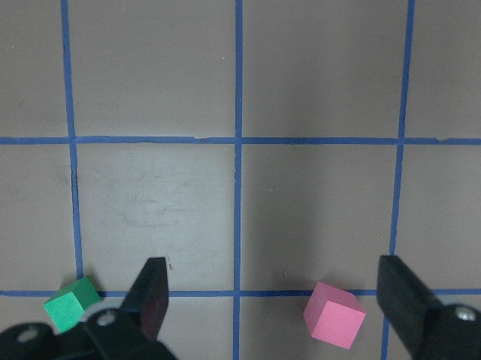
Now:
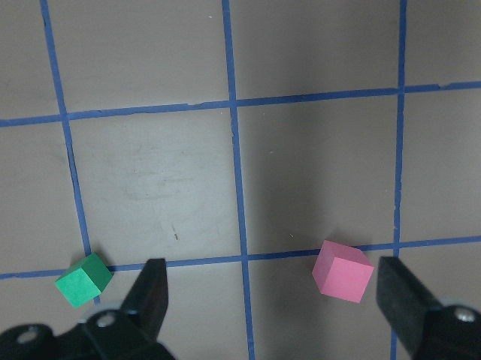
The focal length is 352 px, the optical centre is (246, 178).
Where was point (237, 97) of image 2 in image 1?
[243, 135]
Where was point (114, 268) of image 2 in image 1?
[104, 294]
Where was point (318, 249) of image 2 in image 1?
[310, 290]
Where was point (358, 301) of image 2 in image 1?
[347, 347]
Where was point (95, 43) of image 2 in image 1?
[111, 73]
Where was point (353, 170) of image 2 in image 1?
[350, 214]
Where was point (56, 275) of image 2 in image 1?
[45, 297]
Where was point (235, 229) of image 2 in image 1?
[230, 263]
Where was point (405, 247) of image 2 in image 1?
hidden
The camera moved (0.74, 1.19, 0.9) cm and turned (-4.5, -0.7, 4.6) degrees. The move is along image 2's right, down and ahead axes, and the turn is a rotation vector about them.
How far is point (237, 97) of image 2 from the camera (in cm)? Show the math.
Same point in image 1: (243, 135)
Lens distortion: small
Corrected for the turn = (243, 135) rotated by (4.5, 0.7, -4.6) degrees = (243, 107)
Parallax in y = 107 - 97 = 10 px
Pixels from centre = 107 - 178 = -71 px
Depth = (focal length * move down - pixels from centre * move ahead) / parallax = (352 * 1.19 - (-71) * 0.9) / 10 = (418.88 - (-63.9)) / 10 = 482.78 / 10 = 48.3 cm
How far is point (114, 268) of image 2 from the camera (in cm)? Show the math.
Same point in image 1: (104, 294)
Lens distortion: small
Corrected for the turn = (104, 294) rotated by (4.5, 0.7, -4.6) degrees = (121, 274)
Parallax in x = 121 - 114 = 7 px, too small to triangulate
Estimated depth: about 54.4 cm
